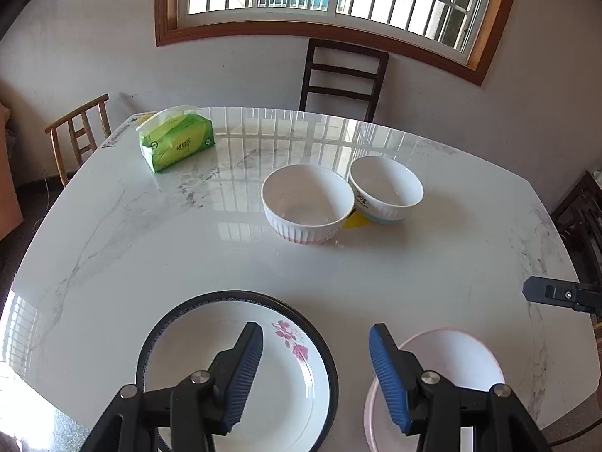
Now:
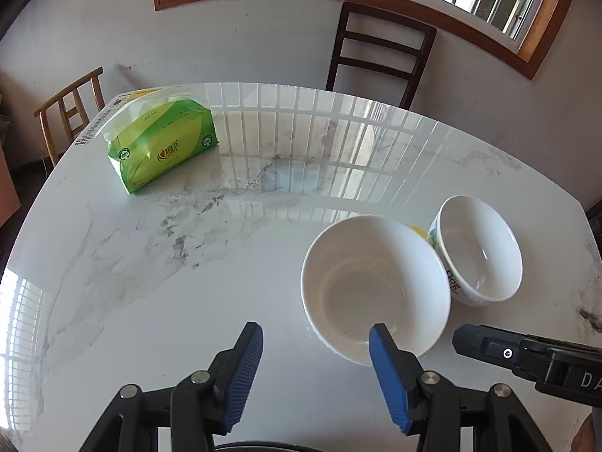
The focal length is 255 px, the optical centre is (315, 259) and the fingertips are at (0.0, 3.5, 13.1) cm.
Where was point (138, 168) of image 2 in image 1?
[163, 154]
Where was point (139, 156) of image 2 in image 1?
[164, 146]
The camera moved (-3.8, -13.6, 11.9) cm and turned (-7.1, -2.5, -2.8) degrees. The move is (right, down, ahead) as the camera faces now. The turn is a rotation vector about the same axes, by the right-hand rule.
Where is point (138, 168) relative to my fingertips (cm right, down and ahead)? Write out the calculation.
In image 1: (163, 154)
Lens distortion: too large to triangulate
Estimated depth ≈ 22.4 cm
Right of the camera ≈ -20.0 cm
Down from the camera ≈ -10.2 cm
Offset = (right, down, depth) - fingertips = (-20.0, -10.2, 22.4) - (0.0, 3.5, 13.1) = (-20.0, -13.7, 9.3) cm
Between the fingers? no
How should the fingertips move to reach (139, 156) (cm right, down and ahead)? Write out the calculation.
In image 1: (164, 146)
Lens distortion: too large to triangulate
Estimated depth ≈ 22.1 cm
Right of the camera ≈ -19.9 cm
Down from the camera ≈ -11.5 cm
Offset = (right, down, depth) - fingertips = (-19.9, -11.5, 22.1) - (0.0, 3.5, 13.1) = (-19.9, -15.0, 9.0) cm
Between the fingers? no
